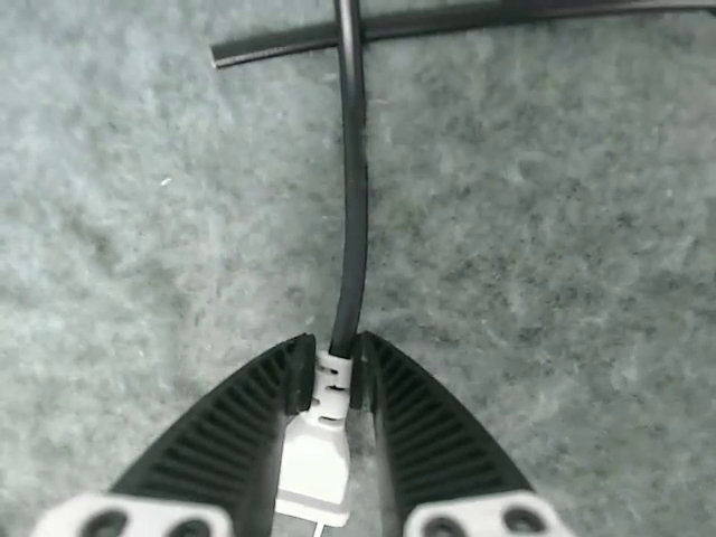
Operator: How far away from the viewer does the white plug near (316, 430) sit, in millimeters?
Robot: 123 mm
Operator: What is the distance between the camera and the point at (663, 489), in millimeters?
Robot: 124 mm
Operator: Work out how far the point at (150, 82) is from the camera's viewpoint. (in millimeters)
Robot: 124 mm
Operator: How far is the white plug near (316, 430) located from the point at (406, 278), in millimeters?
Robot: 43 mm
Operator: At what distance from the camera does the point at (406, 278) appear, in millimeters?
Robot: 124 mm
